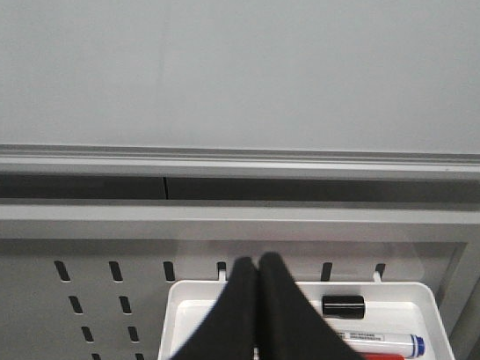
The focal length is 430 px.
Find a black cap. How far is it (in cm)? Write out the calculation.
Location: (336, 306)
Opposite edges: (322, 306), (364, 306)
Size in the image = 364 − 322 = 42 px
Actual size ≈ 3.1 cm
Distance from the camera = focal length × actual size ÷ size in the image = 430 × 3.1 ÷ 42 = 31.7 cm
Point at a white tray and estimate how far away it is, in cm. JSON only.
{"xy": [402, 307], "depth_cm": 33.2}
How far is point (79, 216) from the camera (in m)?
0.284
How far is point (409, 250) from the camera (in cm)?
31.9
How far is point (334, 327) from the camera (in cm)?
31.8
